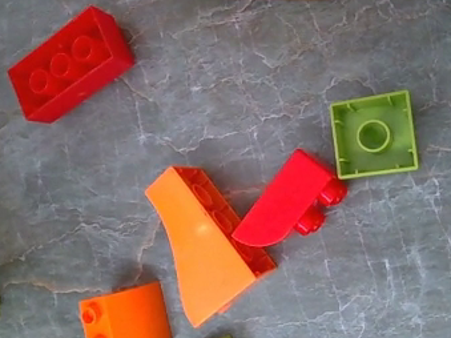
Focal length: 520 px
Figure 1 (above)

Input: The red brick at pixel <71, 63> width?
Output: around 36 millimeters
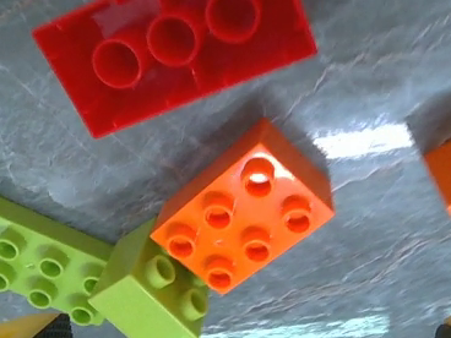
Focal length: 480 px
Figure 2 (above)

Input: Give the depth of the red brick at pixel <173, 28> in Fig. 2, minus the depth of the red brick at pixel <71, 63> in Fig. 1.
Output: -148 millimeters
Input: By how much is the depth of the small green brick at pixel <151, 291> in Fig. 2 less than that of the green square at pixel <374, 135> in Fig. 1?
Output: 70 millimeters
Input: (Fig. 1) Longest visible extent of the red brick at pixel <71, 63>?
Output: around 68 millimeters
